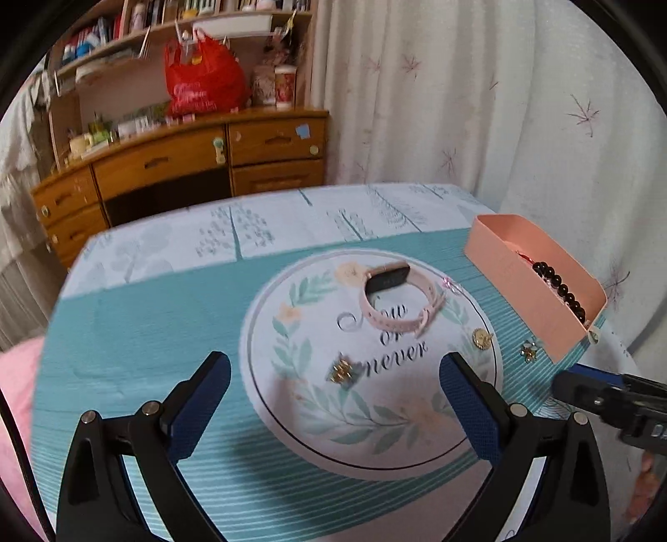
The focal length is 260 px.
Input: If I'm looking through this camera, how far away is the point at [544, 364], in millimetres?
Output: 163mm
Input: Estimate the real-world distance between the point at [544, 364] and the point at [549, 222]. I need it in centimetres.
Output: 25.6cm
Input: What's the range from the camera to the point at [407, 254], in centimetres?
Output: 26.0cm
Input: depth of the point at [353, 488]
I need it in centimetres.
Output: 10.6cm
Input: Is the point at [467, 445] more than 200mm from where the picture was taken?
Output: nope
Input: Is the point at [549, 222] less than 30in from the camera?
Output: yep
